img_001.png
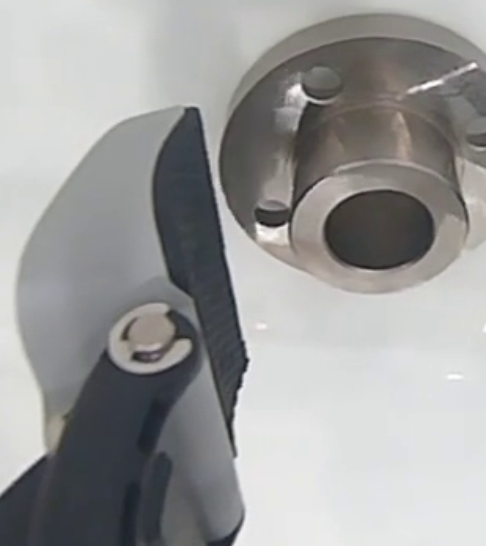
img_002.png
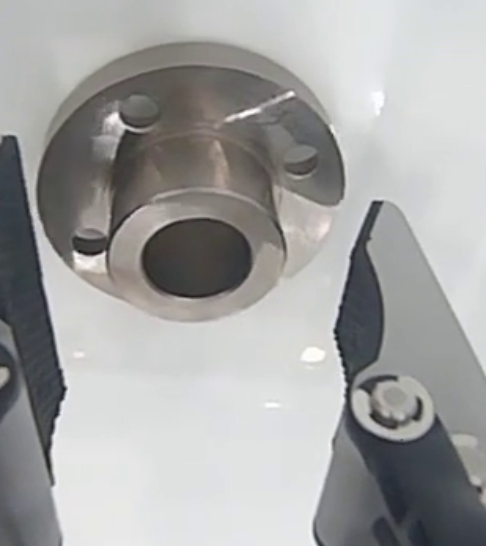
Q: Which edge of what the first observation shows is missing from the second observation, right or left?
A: left
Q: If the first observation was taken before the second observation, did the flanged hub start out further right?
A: yes
